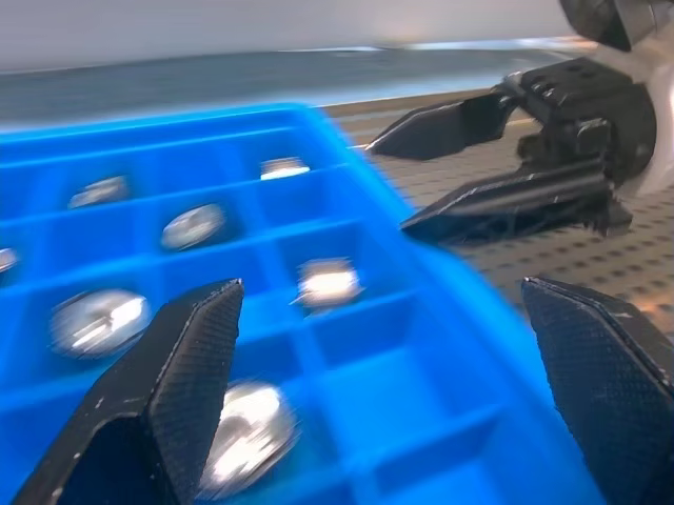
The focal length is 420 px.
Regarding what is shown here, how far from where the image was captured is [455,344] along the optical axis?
151 millimetres

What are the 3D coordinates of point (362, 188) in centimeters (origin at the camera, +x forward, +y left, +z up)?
(20.7, -1.2, 3.4)

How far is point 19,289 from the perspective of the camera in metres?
0.168

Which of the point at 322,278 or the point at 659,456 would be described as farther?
the point at 322,278

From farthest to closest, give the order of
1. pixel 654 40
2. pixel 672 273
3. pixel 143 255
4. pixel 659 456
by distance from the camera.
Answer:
1. pixel 672 273
2. pixel 143 255
3. pixel 654 40
4. pixel 659 456

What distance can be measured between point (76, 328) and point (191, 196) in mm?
92

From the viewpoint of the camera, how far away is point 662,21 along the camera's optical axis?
146mm

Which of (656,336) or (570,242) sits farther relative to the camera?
(570,242)

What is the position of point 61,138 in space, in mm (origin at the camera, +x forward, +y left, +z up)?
(239, 162, 69)

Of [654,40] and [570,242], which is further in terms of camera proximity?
[570,242]

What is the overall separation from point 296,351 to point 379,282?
2.23 inches

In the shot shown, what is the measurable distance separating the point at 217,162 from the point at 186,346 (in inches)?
8.67

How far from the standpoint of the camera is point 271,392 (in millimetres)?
151

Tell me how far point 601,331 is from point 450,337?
0.270 ft

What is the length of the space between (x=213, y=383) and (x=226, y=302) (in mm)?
18

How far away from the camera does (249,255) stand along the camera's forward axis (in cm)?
19.6

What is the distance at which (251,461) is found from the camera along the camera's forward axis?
0.431 ft

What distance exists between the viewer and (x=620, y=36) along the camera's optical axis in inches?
5.86

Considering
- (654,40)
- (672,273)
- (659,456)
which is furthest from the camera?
(672,273)

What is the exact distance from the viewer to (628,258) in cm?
26.3

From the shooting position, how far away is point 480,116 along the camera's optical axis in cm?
20.5

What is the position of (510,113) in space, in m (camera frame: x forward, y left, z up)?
(0.202, -0.085, 0.071)

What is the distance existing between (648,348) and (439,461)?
87 mm
